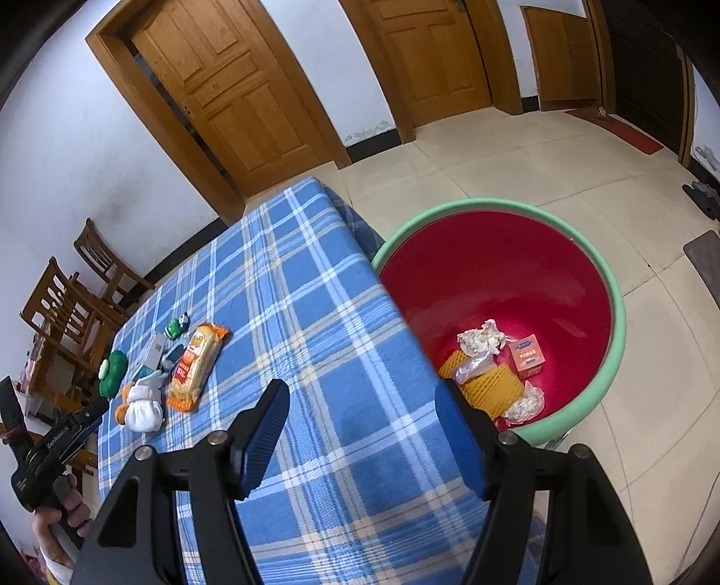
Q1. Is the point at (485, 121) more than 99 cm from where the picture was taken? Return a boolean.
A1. true

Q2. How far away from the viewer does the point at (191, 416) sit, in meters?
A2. 0.225 m

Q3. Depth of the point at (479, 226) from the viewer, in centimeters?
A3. 27.8 cm

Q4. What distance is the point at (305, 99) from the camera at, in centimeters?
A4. 121.2 cm

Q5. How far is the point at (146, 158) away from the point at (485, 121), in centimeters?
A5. 227.7 cm

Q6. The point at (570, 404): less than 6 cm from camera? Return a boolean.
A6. false

